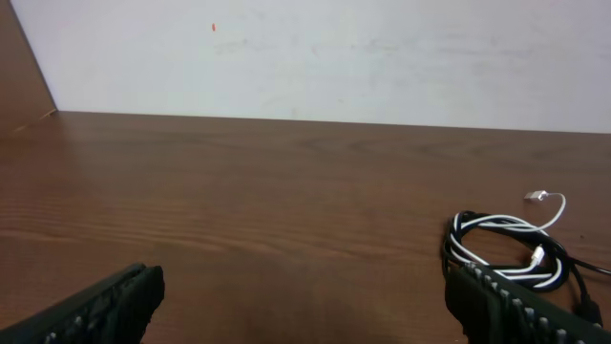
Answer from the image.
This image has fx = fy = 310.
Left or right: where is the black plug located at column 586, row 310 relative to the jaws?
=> right
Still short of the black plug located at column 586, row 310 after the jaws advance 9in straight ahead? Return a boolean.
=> false
